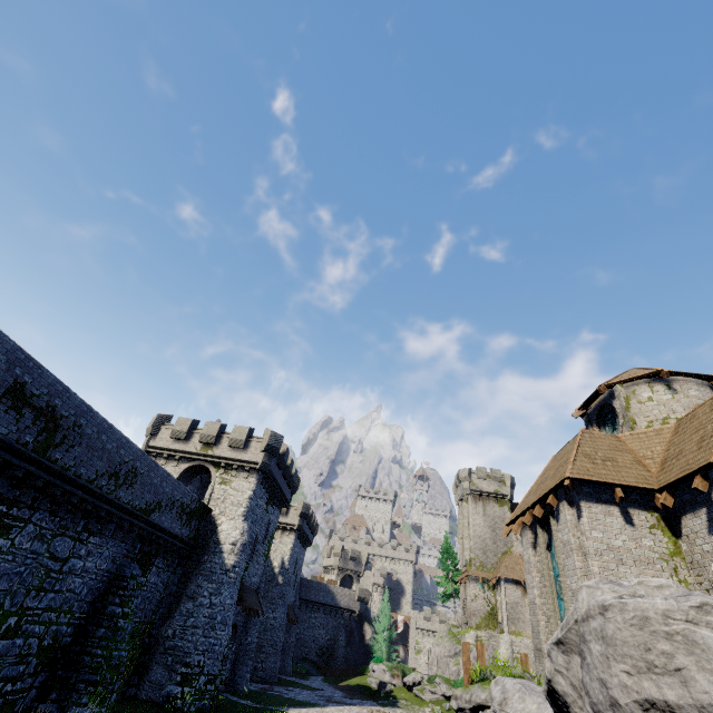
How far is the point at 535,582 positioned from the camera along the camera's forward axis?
1491 cm

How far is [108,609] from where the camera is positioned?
55.6ft

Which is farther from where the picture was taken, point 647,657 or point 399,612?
point 399,612

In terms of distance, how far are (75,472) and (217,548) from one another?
13598 millimetres

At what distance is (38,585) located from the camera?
547 inches

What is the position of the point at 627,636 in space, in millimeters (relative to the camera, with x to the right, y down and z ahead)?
(4750, 4906, 6242)

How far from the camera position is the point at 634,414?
16141mm

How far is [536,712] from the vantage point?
30.3 ft

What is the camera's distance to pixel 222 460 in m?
28.7

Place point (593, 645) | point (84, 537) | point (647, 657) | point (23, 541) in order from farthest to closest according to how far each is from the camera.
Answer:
point (84, 537)
point (23, 541)
point (593, 645)
point (647, 657)

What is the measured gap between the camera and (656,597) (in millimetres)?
6207

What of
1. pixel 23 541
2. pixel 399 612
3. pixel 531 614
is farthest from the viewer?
pixel 399 612

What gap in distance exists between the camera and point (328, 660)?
51.1m

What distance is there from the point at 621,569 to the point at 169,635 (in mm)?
24384

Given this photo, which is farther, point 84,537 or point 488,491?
point 488,491

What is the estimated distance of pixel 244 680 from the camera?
2766 cm

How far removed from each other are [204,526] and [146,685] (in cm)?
849

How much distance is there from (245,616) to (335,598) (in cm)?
3165

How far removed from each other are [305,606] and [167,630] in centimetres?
3747

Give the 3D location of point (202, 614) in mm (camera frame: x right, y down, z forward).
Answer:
(-9576, 16006, 22125)

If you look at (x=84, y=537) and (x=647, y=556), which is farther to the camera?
(x=84, y=537)

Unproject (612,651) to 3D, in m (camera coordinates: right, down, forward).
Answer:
(4.58, 5.28, 6.39)

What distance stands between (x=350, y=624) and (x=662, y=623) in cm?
6156
